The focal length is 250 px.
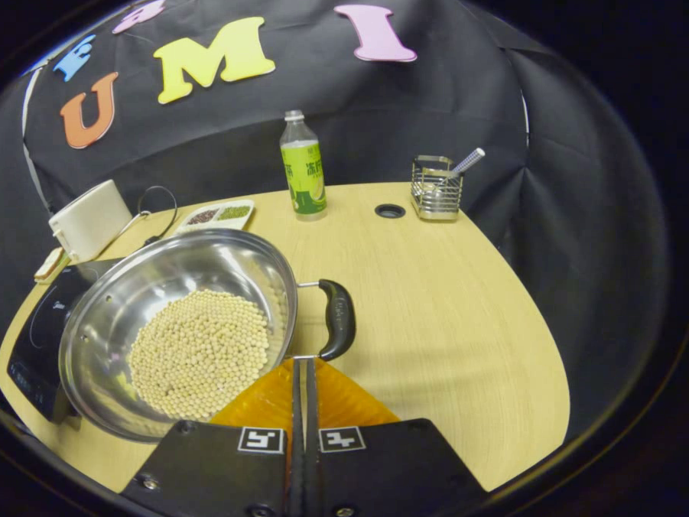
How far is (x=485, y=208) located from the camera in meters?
0.742

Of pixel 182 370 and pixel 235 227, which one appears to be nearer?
pixel 182 370

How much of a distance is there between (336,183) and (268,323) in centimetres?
54.1

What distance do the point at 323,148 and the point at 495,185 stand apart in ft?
1.889

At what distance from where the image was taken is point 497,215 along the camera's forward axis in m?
0.758

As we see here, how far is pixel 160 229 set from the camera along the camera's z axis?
455 mm

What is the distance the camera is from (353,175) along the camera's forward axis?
0.660 m

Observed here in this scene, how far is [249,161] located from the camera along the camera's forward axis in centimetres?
60.0

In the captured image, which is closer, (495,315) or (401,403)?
(401,403)

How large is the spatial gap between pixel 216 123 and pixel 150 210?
16.26 inches

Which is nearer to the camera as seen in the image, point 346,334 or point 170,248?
point 346,334

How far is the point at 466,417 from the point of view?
15.0cm

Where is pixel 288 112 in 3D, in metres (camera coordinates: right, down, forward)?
(-0.075, -0.261, 0.316)

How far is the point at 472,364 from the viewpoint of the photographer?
0.634ft

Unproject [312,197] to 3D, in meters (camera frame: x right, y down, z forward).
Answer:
(-0.051, -0.116, 0.398)

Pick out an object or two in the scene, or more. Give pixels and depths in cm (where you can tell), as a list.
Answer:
- wire holder (436, 187)
- wooden table (459, 307): 25.3 cm
- green-labelled bottle (303, 167): 35.9 cm
- steel pot (175, 292): 26.2 cm

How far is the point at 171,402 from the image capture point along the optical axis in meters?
0.150

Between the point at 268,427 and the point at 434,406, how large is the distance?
160mm
